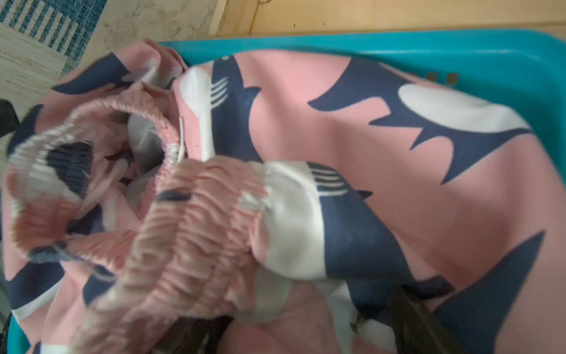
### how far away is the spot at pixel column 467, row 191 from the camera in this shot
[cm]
about 9.7 centimeters

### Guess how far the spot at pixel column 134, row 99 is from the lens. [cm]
about 14.9 centimeters

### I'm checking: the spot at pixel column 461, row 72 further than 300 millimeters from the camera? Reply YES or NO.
NO

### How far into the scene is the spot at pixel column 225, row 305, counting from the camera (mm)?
about 80 millimeters

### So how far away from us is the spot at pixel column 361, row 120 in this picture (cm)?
about 11.7 centimeters

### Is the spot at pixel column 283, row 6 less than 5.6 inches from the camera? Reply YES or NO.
NO

